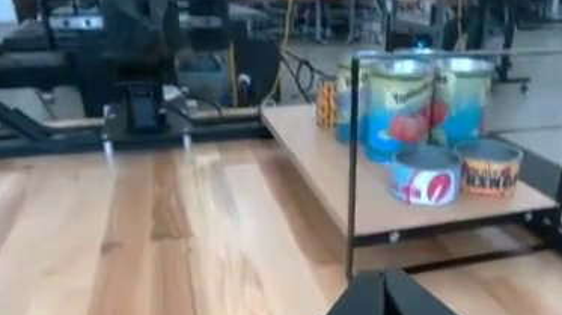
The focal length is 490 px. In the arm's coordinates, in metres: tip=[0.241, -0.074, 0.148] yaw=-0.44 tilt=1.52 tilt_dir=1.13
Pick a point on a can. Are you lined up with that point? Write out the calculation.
Can: pixel (403, 77)
Where the gripper would land if it went straight down: below the image
Gap right in the image ≈ 0.065 m
Gap up in the image ≈ 0.406 m
Image right, in the arm's axes = (cos(yaw), sin(yaw)) = (cos(-0.44), sin(-0.44)) = (0.905, -0.426)
Image up, in the arm's axes = (-sin(yaw), cos(yaw)) = (0.426, 0.905)
Move = gap right × image right + gap up × image up = 0.065 × (0.905, -0.426) + 0.406 × (0.426, 0.905) = (0.232, 0.340) m
Target = tip + move = (0.241, -0.074) + (0.232, 0.340) = (0.473, 0.266) m
Distance to move = √(0.232² + 0.340²) = 0.412 m
Lined up (within 0.02 m)? 0.412 ≥ 0.02, so no
